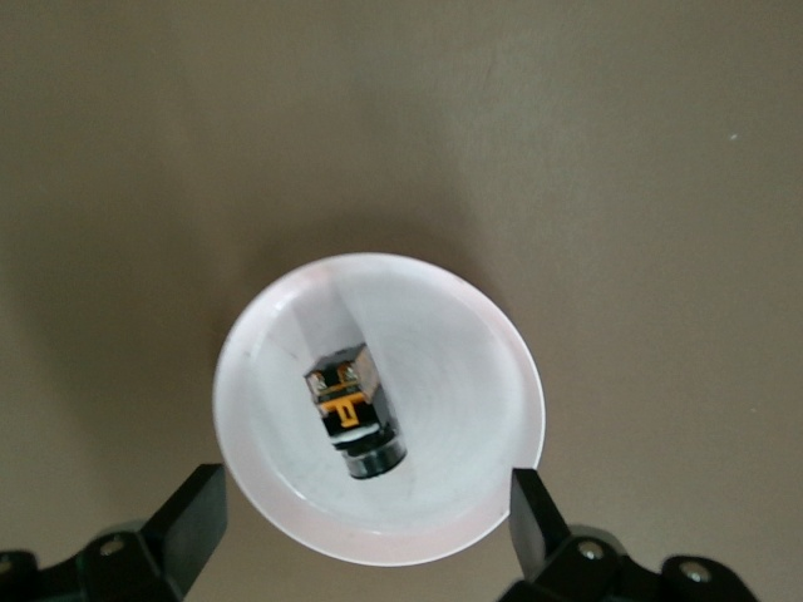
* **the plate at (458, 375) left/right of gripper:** right
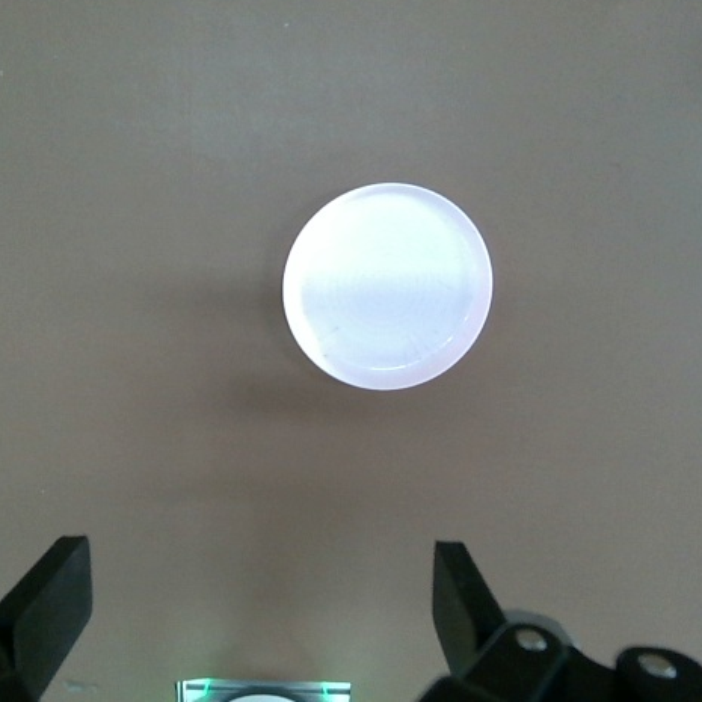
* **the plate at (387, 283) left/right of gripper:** right
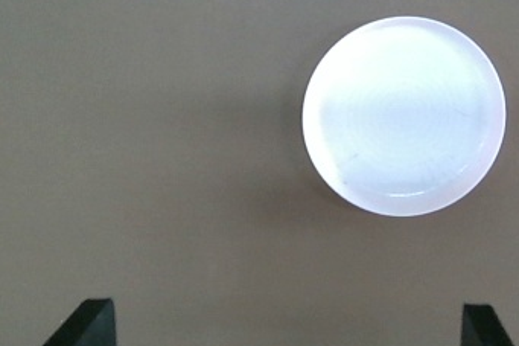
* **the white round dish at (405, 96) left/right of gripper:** right
